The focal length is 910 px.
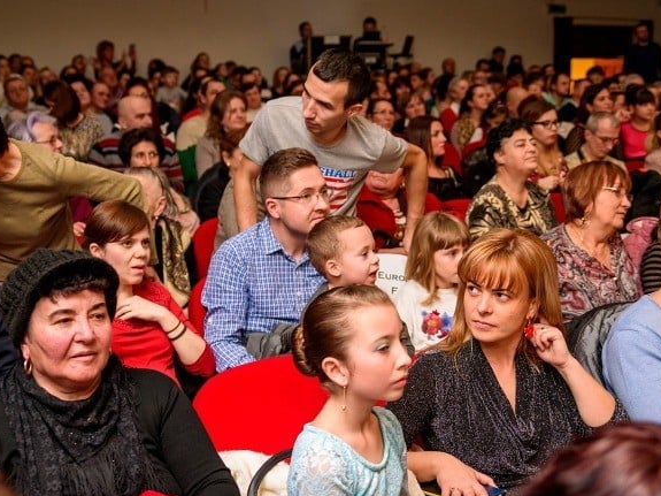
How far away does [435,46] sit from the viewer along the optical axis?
48.1ft

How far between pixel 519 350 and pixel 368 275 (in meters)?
0.67

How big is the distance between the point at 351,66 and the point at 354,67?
21mm

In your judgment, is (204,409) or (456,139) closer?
(204,409)

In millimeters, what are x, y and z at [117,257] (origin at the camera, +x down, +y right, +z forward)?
(29, -676, 2871)

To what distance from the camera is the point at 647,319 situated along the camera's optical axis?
246 cm

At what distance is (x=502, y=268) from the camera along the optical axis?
2341 mm

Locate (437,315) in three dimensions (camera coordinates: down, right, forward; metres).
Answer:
(0.25, 0.39, 3.32)

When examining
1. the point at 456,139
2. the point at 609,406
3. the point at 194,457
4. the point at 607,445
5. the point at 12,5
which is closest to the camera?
the point at 607,445

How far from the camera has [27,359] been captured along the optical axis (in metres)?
1.88

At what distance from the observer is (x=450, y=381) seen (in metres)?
2.34

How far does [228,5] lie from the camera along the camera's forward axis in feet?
43.4

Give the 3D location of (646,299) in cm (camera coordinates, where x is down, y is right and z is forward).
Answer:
(14, 88, 253)

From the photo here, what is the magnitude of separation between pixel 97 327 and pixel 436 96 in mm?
10703

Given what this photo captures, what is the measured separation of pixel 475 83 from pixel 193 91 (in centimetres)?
316

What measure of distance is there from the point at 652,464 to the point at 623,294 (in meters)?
2.70

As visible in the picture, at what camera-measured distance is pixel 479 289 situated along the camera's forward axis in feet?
7.75

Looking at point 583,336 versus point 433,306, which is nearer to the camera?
point 583,336

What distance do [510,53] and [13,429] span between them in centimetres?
1444

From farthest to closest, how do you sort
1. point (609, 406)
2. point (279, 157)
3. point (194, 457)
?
point (279, 157) → point (609, 406) → point (194, 457)

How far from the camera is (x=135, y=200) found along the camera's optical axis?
10.3 ft

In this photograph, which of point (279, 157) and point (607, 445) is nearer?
point (607, 445)

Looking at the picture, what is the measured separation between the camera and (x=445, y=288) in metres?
3.40
